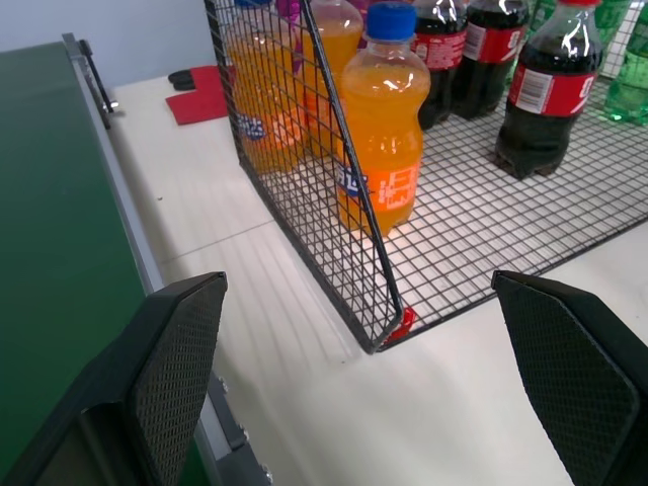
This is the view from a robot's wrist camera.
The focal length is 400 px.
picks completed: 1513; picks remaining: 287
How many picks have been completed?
1513 picks

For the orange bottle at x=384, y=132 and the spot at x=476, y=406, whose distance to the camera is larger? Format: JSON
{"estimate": "orange bottle at x=384, y=132"}

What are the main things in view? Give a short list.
Drink bottles, wire basket, green conveyor belt, gripper fingers

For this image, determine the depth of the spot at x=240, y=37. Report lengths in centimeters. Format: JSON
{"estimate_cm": 30.2}

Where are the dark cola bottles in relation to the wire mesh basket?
The dark cola bottles are standing in the wire mesh basket.

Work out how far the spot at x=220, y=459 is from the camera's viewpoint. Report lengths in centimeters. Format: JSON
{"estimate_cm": 13.7}

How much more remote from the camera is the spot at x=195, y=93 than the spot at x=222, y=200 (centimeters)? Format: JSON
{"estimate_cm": 15.5}

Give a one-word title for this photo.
Drinks

